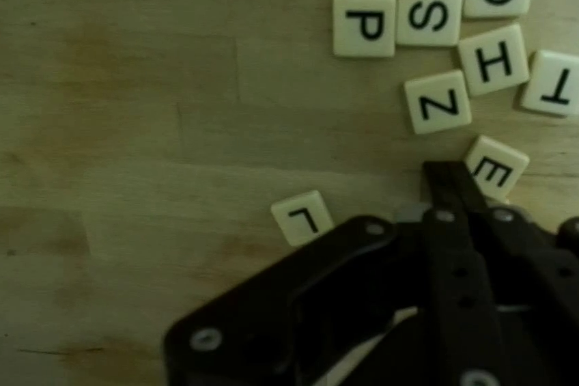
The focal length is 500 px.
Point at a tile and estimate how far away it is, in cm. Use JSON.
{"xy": [564, 72], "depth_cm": 15.3}
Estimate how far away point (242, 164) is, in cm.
17.8
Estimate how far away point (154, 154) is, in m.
0.18
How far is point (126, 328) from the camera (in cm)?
21.6
